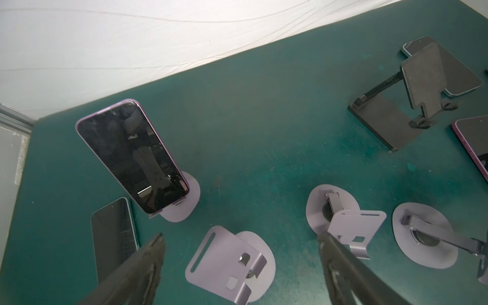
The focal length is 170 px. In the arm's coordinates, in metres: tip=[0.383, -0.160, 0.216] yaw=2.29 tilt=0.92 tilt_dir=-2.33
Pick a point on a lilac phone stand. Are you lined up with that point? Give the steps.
Lilac phone stand: at (175, 213)
Where the gripper would land if lowered straight down: (254, 238)
Gap right in the picture: about -0.141 m
Gap up in the picture: about 0.038 m
Picture right, in the arm's axes = (cos(yaw), sin(yaw)) = (cos(2.29), sin(2.29)) = (-0.659, 0.752)
Picture up, in the arm's axes = (-sin(yaw), cos(yaw)) = (-0.752, -0.659)
Move = gap right * picture right + gap up * picture up = -0.141 * (-0.659, 0.752) + 0.038 * (-0.752, -0.659) = (0.064, -0.131) m
New position = tip + move = (0.383, -0.160) + (0.064, -0.131) = (0.447, -0.291) m
Length of the move = sqrt(0.064^2 + (-0.131)^2) = 0.146 m
Lined up (within 0.02 m)? 0.146 >= 0.02, so no
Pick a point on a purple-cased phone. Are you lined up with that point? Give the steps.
Purple-cased phone: at (127, 101)
Where the gripper would land if lowered straight down: (254, 238)
Gap right in the picture: about -0.134 m
Gap up in the picture: about 0.136 m
Picture right, in the arm's axes = (cos(yaw), sin(yaw)) = (cos(2.29), sin(2.29)) = (-0.659, 0.752)
Picture up, in the arm's axes = (-sin(yaw), cos(yaw)) = (-0.752, -0.659)
Move = gap right * picture right + gap up * picture up = -0.134 * (-0.659, 0.752) + 0.136 * (-0.752, -0.659) = (-0.014, -0.190) m
New position = tip + move = (0.383, -0.160) + (-0.014, -0.190) = (0.369, -0.350) m
Length of the move = sqrt((-0.014)^2 + (-0.190)^2) = 0.191 m
Lined up (within 0.02 m)? 0.191 >= 0.02, so no
